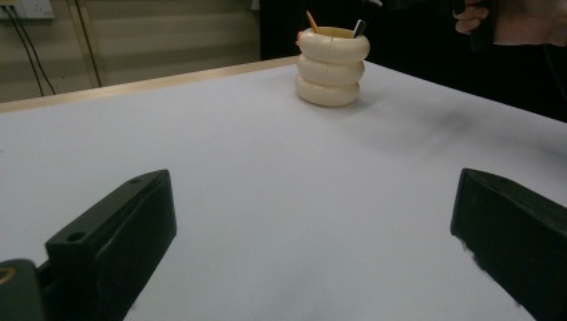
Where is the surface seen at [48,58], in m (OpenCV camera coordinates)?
(-0.973, -0.426, 1.192)

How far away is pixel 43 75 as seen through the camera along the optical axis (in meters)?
1.197

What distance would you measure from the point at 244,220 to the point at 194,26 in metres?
1.631

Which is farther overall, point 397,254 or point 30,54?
point 30,54

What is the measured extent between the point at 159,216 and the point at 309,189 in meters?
0.204

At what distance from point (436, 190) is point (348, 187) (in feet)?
0.300

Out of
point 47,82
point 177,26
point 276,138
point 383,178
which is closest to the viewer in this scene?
point 383,178

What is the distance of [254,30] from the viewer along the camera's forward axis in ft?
6.183

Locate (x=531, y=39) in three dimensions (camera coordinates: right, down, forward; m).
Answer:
(0.300, -0.147, 0.348)

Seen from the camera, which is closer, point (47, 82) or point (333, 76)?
point (333, 76)

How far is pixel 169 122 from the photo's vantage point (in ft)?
1.177

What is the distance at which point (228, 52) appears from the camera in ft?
5.966

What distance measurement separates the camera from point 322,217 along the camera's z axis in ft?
0.808

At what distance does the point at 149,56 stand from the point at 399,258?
1615 mm

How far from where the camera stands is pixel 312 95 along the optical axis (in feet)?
1.419

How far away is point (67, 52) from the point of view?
123.5cm

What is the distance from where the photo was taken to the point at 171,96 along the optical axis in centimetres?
42.3

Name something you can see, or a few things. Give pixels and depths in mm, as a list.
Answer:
- holder (332,66): 402 mm
